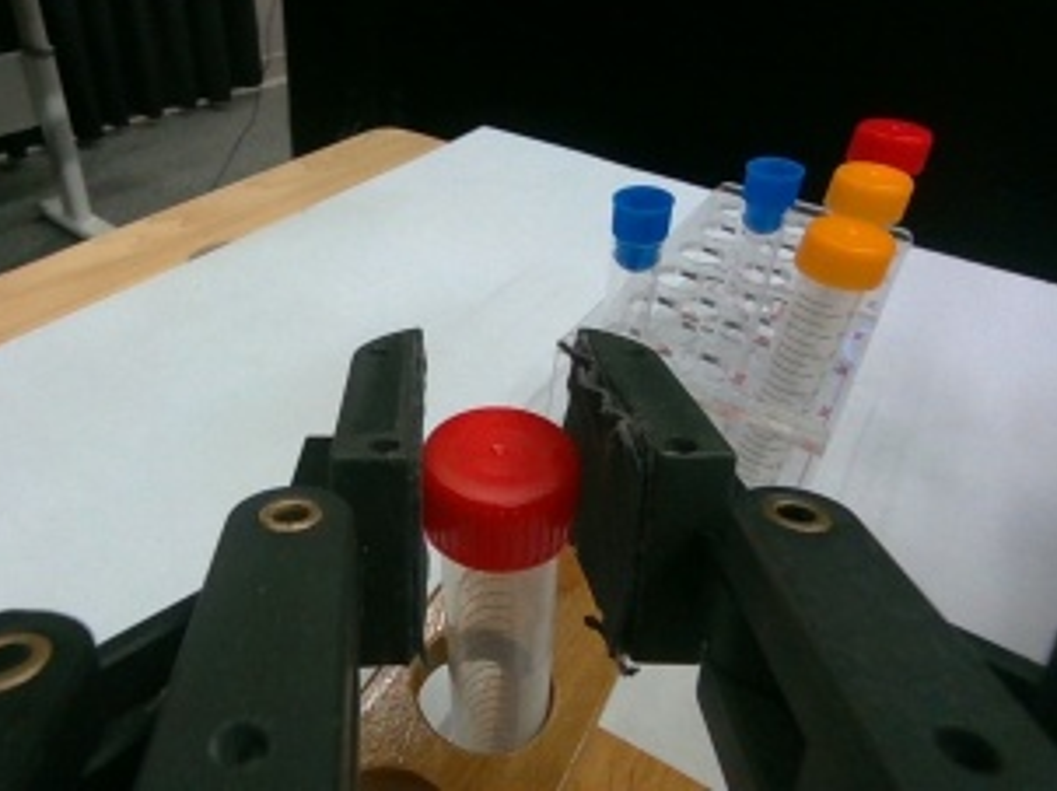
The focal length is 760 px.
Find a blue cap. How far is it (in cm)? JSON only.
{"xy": [642, 204], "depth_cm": 20.7}
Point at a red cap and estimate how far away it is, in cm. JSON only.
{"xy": [502, 467], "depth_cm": 8.8}
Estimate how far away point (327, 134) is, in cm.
151.7
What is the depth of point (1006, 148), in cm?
73.5
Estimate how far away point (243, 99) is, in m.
2.54
